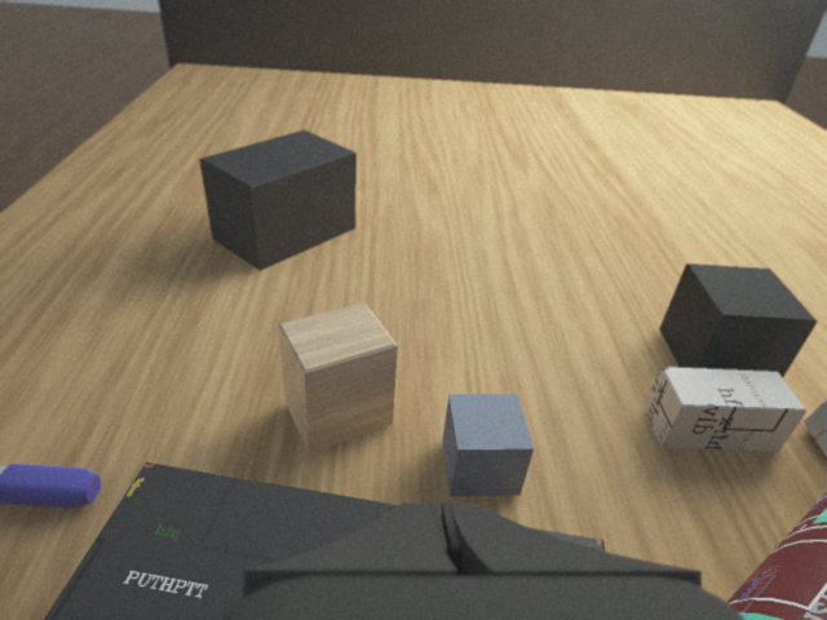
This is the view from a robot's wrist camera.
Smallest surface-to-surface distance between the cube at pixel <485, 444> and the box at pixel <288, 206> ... 0.18 metres
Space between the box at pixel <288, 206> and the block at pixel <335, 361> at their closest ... 0.12 metres
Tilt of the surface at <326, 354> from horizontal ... 0°
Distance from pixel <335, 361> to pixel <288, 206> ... 0.17 metres
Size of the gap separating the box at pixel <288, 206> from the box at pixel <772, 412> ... 0.24 metres
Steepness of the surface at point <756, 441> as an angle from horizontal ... 90°
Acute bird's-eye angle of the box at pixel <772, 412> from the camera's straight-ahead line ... 87°
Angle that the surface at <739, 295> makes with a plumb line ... 90°
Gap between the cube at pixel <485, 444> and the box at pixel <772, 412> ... 0.08 metres
